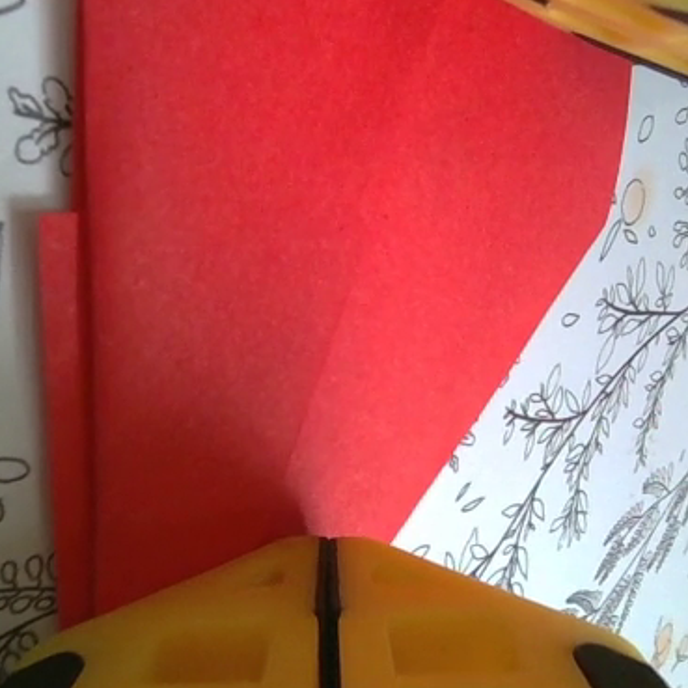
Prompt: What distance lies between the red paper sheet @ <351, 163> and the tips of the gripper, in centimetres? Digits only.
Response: 5.2

